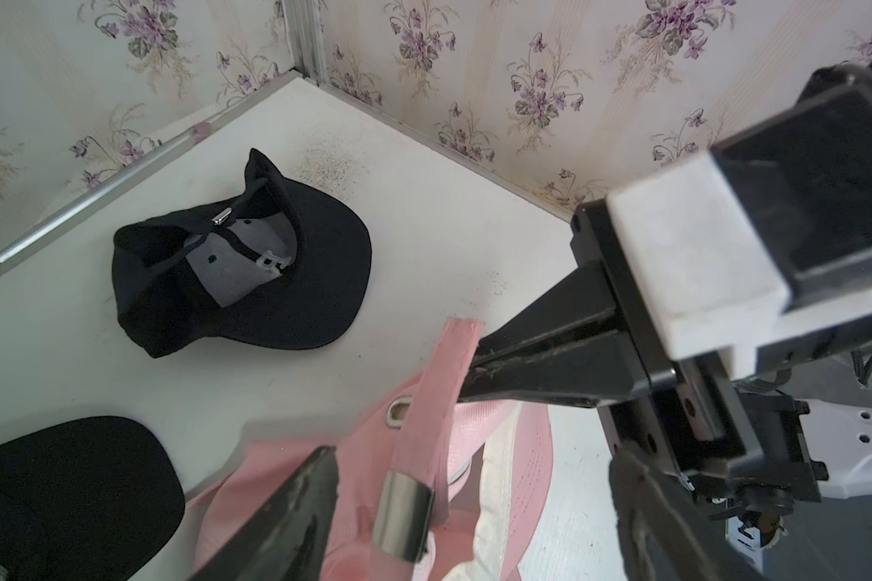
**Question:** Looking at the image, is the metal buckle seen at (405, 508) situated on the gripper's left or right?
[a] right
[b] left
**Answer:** b

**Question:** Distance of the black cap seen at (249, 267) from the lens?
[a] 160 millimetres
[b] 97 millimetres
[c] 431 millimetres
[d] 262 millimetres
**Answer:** c

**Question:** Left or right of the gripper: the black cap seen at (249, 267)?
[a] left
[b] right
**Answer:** a

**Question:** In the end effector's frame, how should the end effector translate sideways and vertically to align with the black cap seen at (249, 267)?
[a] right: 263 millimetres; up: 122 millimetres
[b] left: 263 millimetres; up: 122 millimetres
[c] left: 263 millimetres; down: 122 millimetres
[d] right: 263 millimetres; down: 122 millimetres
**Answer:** c

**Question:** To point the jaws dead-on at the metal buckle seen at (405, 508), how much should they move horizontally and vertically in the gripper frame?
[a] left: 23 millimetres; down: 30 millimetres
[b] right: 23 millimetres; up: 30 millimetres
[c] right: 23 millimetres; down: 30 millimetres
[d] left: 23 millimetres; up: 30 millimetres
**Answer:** a

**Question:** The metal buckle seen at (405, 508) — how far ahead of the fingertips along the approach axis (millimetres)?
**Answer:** 7 millimetres.

